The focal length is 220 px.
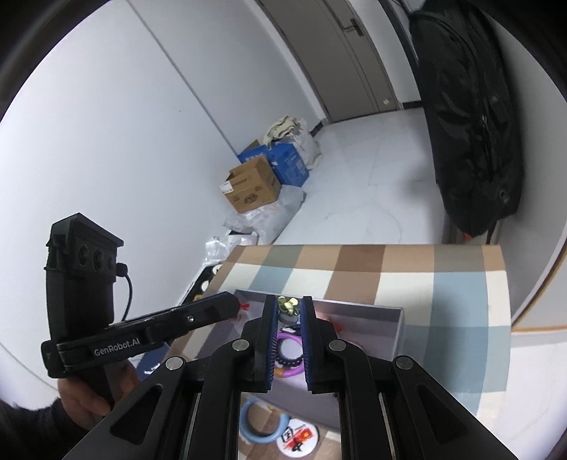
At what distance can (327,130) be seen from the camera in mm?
2076

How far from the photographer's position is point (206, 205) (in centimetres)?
114.9

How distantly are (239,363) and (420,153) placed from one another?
1426 millimetres

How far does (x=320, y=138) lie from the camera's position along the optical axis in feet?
6.484

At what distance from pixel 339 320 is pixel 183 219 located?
1.063m

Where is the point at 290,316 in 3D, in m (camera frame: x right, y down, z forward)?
(0.000, 0.041, 0.121)

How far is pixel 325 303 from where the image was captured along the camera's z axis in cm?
17.7

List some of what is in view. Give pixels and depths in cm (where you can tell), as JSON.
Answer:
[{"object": "grey door", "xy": [340, 60]}, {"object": "purple ring", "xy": [287, 350]}, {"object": "light blue bangle", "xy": [260, 421]}, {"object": "small gold flower-shaped ornament", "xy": [289, 306], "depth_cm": 12.3}]

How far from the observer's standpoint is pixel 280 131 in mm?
1274

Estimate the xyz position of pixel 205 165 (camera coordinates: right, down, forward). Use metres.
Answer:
(-0.485, -0.463, 1.124)

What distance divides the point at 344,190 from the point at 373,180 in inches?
6.90

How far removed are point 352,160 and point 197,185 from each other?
1007 millimetres

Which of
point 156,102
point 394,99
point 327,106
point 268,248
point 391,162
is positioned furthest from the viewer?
point 327,106

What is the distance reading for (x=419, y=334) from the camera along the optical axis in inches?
6.56

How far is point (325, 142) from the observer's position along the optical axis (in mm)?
1812

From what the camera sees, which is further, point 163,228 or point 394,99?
point 394,99

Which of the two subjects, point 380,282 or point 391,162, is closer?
point 380,282

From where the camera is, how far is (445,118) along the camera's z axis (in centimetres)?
21.8
